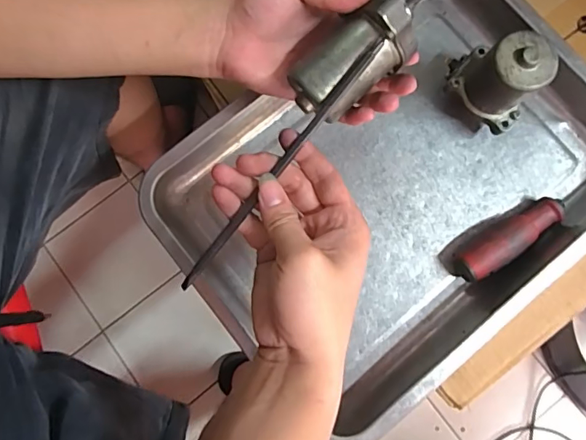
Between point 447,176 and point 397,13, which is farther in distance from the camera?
point 447,176

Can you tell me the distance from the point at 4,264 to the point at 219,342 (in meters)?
0.485

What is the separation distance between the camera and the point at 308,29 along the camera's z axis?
1.175 ft

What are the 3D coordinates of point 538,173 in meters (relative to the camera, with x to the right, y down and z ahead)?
(0.235, -0.046, 0.458)

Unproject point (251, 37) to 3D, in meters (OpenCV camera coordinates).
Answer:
(-0.031, -0.135, 0.339)

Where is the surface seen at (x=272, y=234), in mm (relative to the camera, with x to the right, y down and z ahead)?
(-13, 8, 307)

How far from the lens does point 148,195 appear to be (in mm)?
410

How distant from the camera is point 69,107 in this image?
1.435 ft

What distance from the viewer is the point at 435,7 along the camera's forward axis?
0.468 meters

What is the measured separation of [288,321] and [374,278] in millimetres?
181

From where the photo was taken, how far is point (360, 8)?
314 millimetres

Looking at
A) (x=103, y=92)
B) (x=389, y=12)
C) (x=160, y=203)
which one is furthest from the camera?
(x=103, y=92)

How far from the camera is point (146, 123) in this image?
2.078 ft

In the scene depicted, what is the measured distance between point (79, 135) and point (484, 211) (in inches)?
16.00

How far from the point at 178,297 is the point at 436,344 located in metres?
0.583

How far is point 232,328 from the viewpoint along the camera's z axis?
412 mm

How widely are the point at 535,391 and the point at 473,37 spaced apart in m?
0.689

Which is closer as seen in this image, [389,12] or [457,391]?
[389,12]

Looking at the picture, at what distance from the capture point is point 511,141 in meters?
0.460

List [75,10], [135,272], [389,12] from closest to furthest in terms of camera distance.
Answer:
[389,12], [75,10], [135,272]

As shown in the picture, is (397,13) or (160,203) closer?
(397,13)

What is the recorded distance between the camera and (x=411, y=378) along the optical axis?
418 mm

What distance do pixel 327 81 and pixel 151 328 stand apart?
71.1 centimetres
